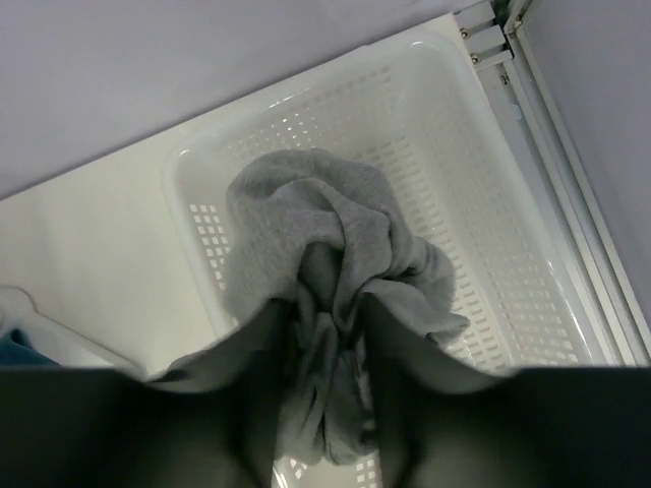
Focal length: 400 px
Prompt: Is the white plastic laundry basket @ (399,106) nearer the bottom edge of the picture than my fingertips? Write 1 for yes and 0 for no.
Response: 0.

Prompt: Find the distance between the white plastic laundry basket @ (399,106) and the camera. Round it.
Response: The camera is 0.39 metres from the white plastic laundry basket.

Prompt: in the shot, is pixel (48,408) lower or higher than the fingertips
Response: Pixel (48,408) is lower in the shot.

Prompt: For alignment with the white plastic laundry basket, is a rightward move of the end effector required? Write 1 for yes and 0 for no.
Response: 1

